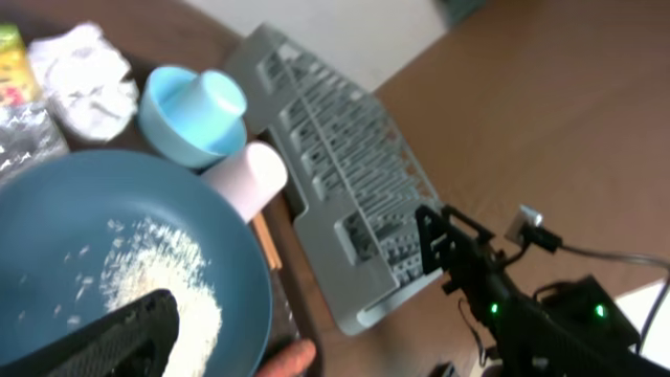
> If the image is turned a quarter turn clockwise, does the rice located at (163, 263) end up higher or lower than the carrot located at (294, 359)? Answer in JSON.
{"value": "higher"}
> Treated as a south-up map, would the carrot located at (294, 359) lie to the north of the rice located at (163, 263)? Answer in JSON.
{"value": "yes"}
> Scanning the photo from the right edge inward, does the rice located at (163, 263) show up later than the carrot located at (294, 359)? Answer in JSON.
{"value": "yes"}
